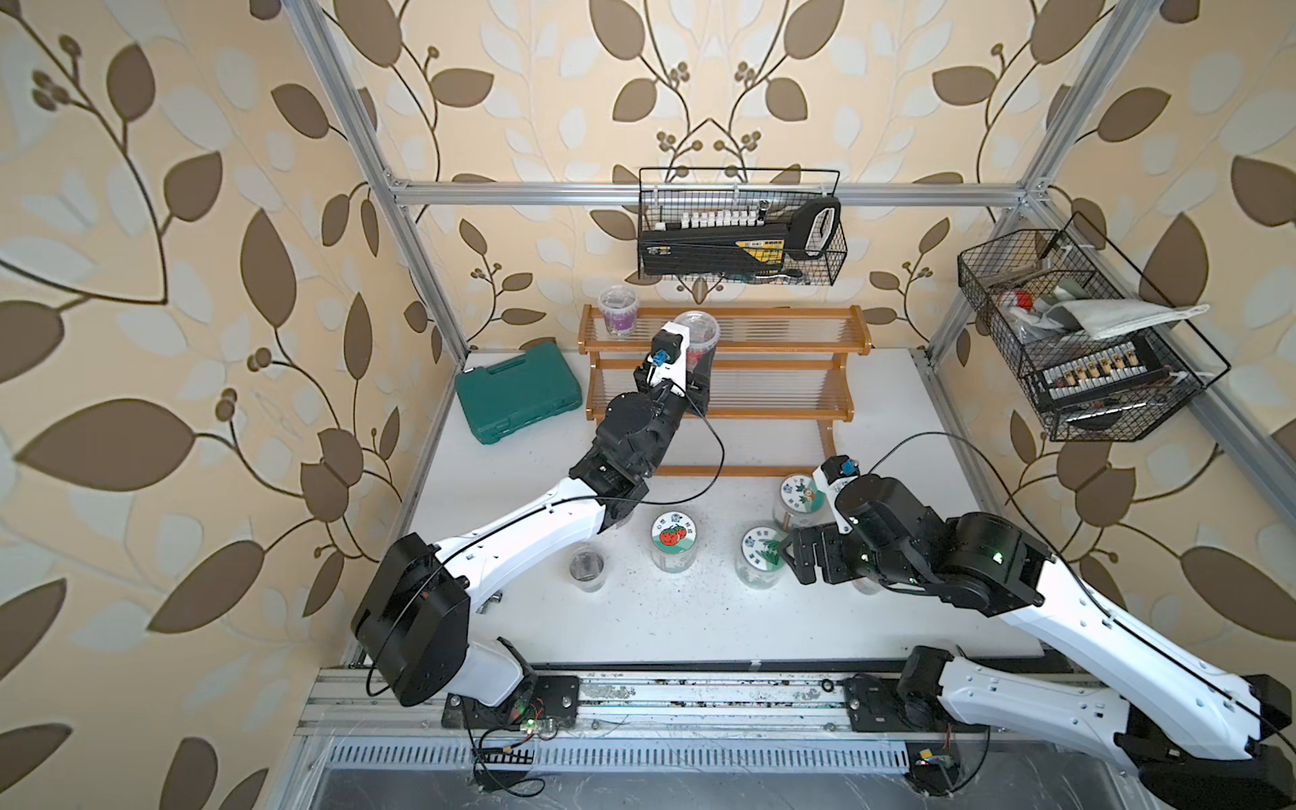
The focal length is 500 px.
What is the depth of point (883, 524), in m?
0.494
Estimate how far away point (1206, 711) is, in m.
0.391
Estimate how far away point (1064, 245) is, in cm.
81.6
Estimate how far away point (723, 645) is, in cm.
81.7
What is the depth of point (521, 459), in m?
1.057
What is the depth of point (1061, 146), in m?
0.848
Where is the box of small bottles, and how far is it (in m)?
(1129, 366), 0.663 m
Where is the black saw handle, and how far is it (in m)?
(807, 210), 0.840 m
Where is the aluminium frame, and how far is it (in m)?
(394, 199), 0.937 m
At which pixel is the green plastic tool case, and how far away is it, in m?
(505, 398), 1.104 m
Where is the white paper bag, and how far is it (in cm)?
(1101, 318), 64.9 cm
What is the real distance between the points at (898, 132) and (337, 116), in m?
0.948
